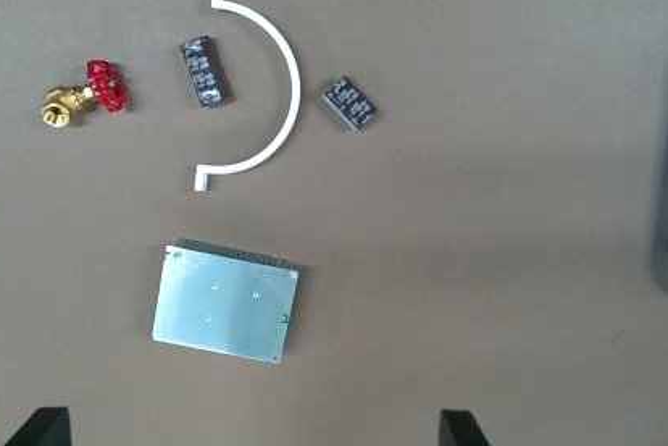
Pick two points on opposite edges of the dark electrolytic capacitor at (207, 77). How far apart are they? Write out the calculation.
True size: about 6.5 cm
Opposite edges: (195, 38), (217, 105)
Apparent size = sqrt((217 - 195)^2 + (105 - 38)^2) = 71 px
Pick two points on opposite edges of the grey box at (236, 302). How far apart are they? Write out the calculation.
True size: about 12.9 cm
Opposite edges: (160, 287), (290, 313)
Apparent size = sqrt((290 - 160)^2 + (313 - 287)^2) = 133 px
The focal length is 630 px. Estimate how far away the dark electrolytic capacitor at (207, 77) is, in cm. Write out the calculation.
Depth = focal length * true size / apparent size = 630 * 6.5 / 71 = 57.7 cm
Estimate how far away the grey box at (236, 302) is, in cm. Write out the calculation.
Depth = focal length * true size / apparent size = 630 * 12.9 / 133 = 61.1 cm
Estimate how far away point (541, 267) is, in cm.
64.4
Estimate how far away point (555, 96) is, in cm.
61.2
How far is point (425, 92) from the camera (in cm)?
61.2
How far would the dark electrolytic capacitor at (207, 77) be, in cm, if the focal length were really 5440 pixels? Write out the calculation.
Depth = focal length * true size / apparent size = 5440 * 6.5 / 71 = 498.0 cm
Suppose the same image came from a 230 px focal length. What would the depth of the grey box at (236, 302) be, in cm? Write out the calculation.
Depth = focal length * true size / apparent size = 230 * 12.9 / 133 = 22.3 cm
